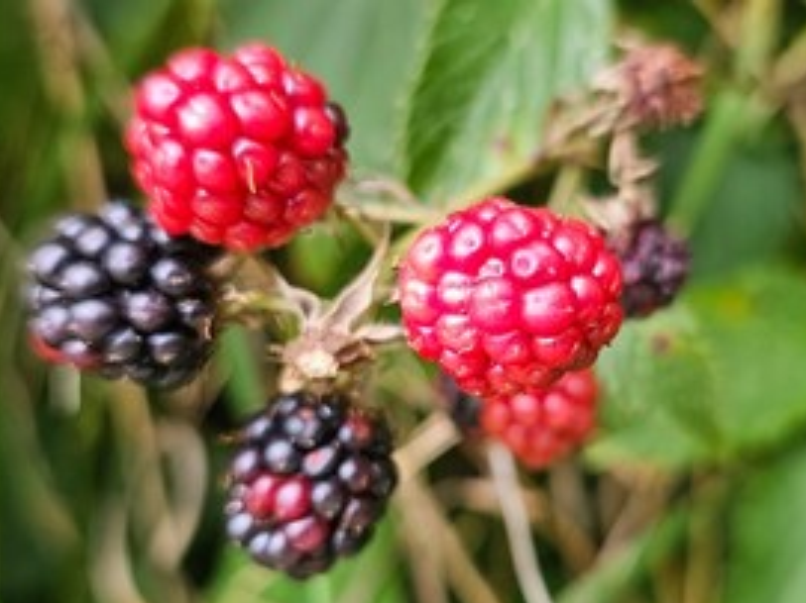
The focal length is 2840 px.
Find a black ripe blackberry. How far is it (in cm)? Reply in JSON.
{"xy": [120, 298], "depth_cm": 22.9}
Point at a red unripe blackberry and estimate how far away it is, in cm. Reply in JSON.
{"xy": [236, 147], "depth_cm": 22.6}
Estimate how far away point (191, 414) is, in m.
0.329
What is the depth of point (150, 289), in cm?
22.9
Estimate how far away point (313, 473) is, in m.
0.231
